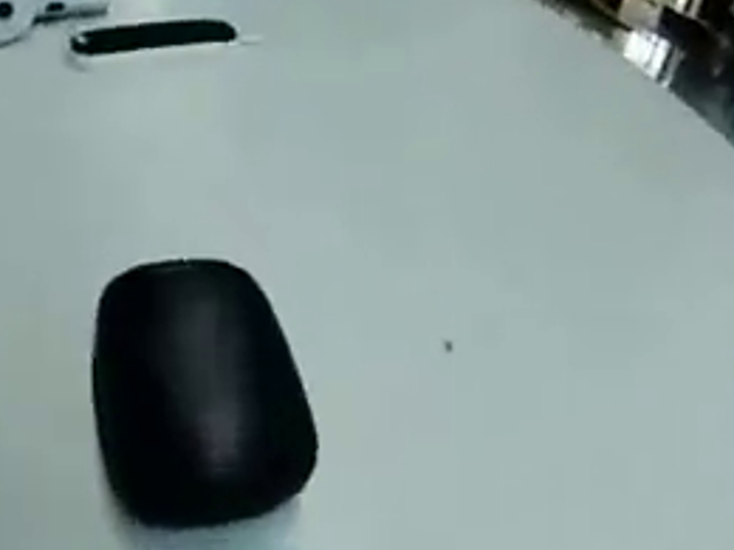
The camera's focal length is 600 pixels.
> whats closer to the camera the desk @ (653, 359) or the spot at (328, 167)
The desk @ (653, 359)
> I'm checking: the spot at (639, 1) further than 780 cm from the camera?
No
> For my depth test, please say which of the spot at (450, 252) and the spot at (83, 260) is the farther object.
The spot at (450, 252)
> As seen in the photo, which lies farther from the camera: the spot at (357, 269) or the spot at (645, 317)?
The spot at (645, 317)
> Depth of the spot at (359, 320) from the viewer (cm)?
Around 22.2 cm
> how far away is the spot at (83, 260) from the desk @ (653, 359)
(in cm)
Around 25.4 cm
